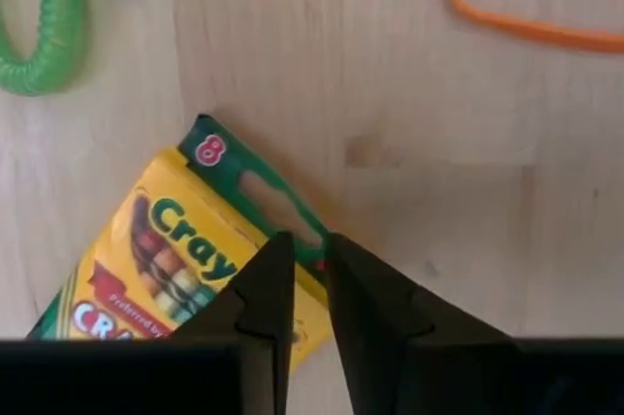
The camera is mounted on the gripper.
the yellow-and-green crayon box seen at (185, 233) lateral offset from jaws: Left: 1.4 in.
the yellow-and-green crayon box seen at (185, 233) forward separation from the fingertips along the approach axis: 0.4 in.
